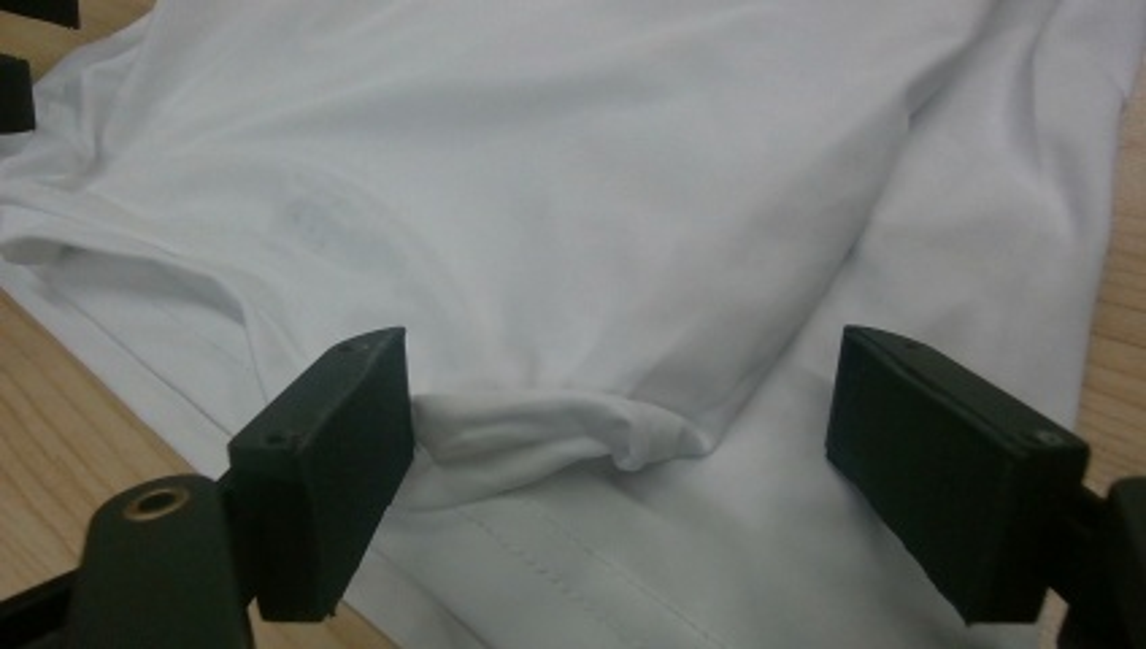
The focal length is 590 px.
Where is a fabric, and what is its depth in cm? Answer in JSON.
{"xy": [317, 214], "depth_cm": 15.3}
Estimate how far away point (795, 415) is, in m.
0.092
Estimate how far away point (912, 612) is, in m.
0.077
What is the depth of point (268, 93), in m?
0.188
